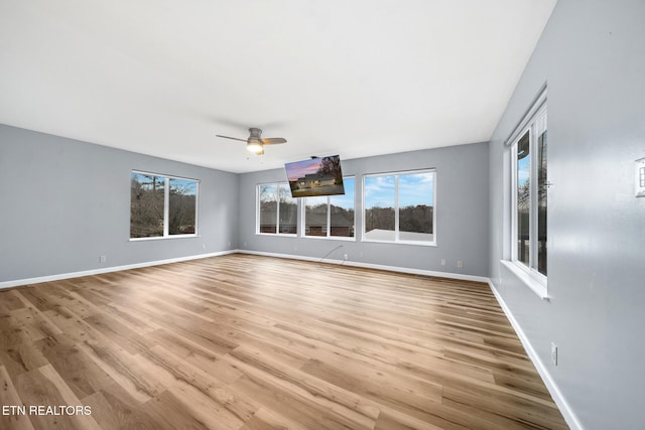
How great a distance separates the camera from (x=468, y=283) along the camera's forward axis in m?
4.44

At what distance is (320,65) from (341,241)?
4411 millimetres

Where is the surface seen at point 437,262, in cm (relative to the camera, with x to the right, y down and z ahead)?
(246, 101, 495)

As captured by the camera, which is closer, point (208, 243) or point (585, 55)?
point (585, 55)

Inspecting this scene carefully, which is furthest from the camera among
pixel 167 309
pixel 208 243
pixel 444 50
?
pixel 208 243

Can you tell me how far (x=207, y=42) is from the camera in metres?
2.02

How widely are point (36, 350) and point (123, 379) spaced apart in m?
1.13

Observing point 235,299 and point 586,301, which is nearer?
point 586,301

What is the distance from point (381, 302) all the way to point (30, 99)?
5483 millimetres

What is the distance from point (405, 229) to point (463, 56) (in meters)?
3.75

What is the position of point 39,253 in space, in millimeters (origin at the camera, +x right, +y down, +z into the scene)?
(-5103, 691, 4180)

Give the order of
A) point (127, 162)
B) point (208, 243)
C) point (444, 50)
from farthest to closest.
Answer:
point (208, 243) > point (127, 162) > point (444, 50)

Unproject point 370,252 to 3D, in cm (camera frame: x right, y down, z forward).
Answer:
(118, 92, 568)

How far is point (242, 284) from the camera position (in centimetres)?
424

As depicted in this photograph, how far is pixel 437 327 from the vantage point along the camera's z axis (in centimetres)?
261

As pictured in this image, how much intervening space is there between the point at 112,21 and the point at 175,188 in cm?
526

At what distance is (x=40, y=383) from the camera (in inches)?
67.1

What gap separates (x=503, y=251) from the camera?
3.19 metres

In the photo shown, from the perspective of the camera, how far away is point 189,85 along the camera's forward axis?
8.75 ft

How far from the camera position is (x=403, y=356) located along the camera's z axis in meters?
2.06

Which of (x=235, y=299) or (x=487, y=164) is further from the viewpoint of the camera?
(x=487, y=164)

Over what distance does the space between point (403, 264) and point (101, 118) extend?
6.14 m

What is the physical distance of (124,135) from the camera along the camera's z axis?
4352 millimetres
